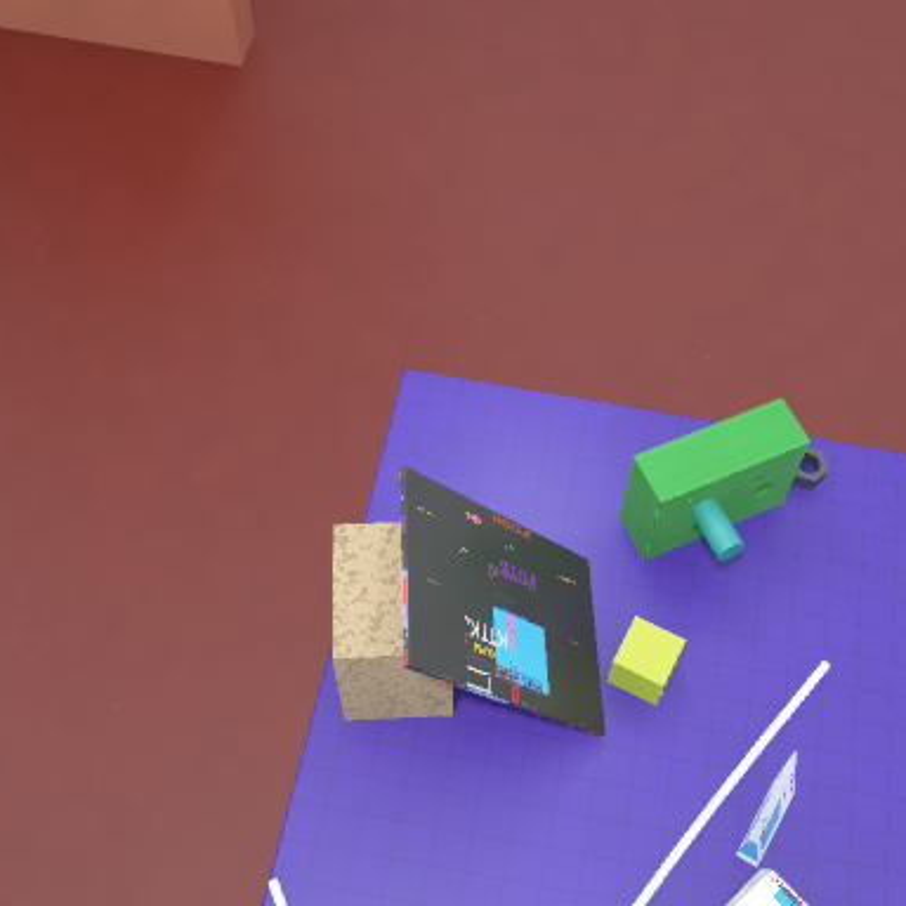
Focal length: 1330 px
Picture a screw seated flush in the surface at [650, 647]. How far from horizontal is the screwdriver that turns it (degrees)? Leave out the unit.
90
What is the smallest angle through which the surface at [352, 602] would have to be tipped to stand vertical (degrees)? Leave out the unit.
90
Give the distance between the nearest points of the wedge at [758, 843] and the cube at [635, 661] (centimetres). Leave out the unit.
9
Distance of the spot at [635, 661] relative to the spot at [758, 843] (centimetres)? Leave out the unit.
13
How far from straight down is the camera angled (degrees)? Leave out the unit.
31
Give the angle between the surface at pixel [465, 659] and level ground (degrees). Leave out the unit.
48
